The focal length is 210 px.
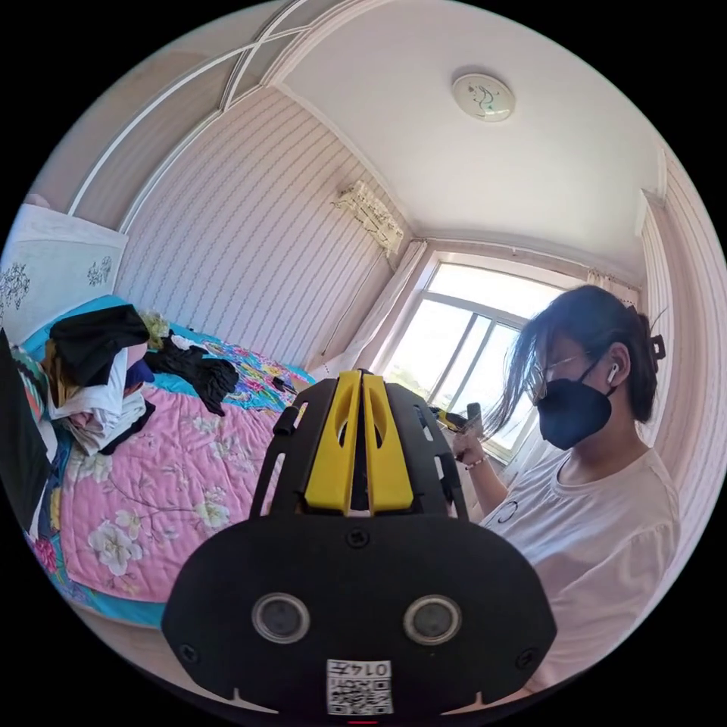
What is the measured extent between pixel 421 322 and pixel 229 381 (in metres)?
2.335

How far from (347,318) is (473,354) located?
1.625m

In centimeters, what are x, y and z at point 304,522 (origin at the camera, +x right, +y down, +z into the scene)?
(-1.7, 4.1, 4.9)

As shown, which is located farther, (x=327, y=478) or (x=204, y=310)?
(x=204, y=310)

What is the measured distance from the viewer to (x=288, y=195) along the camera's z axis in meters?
1.570

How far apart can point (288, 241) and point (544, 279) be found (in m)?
2.920

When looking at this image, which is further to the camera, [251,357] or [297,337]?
[297,337]

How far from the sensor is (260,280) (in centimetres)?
183.9

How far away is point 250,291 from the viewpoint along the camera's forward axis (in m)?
1.818

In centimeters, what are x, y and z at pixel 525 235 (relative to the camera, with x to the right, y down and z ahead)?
(184.1, -157.2, 174.7)

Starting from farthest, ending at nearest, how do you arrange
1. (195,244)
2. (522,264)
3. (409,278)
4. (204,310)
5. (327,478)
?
(409,278), (522,264), (204,310), (195,244), (327,478)

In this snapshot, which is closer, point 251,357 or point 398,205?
point 251,357

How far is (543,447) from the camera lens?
127.3 cm

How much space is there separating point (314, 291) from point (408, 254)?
149.6 centimetres

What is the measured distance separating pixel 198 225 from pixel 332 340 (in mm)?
2001

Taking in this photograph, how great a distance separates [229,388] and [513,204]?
2.955m

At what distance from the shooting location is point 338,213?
6.477ft

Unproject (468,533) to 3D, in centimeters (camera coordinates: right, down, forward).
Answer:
(2.8, 4.5, 4.5)

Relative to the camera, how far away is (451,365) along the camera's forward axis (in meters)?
2.341

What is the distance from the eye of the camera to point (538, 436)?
1.383 meters

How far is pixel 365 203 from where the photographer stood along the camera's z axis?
1898mm

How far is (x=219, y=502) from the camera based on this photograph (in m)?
0.460

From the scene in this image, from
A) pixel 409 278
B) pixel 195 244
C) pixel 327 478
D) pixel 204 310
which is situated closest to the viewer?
pixel 327 478
